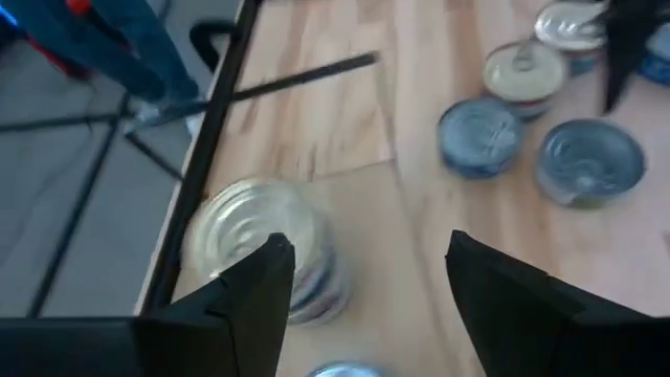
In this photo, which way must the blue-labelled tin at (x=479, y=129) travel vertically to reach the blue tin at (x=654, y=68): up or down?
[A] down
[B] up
[B] up
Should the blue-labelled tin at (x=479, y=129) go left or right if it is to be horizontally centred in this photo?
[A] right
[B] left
[B] left
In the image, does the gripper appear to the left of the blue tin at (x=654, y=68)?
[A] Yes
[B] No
[A] Yes
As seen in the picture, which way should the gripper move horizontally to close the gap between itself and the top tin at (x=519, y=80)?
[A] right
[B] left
[A] right
